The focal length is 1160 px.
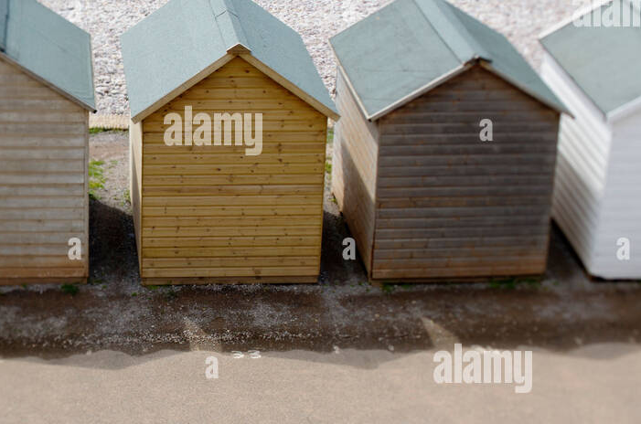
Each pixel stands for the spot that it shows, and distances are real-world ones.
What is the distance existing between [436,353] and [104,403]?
167 inches

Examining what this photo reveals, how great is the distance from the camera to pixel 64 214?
15.2 meters

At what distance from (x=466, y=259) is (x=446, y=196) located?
3.32ft

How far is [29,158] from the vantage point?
14784mm

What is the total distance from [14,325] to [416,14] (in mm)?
7263

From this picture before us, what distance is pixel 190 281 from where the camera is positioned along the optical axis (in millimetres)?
15842

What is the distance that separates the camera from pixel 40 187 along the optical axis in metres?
15.0

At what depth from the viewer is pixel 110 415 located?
43.2ft

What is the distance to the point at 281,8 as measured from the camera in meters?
19.5

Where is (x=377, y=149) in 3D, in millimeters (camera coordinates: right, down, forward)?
(752, -838, 15555)

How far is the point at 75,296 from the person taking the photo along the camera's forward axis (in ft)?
50.3

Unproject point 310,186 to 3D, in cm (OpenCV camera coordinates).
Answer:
(-14, -34, 1560)

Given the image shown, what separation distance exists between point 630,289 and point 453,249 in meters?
2.57

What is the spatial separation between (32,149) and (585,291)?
7.83 metres

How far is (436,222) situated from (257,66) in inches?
134

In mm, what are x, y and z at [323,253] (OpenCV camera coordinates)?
(35, 602, 16871)

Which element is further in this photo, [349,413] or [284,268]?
[284,268]

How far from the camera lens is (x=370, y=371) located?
14.4 metres

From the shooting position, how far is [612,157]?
1611cm
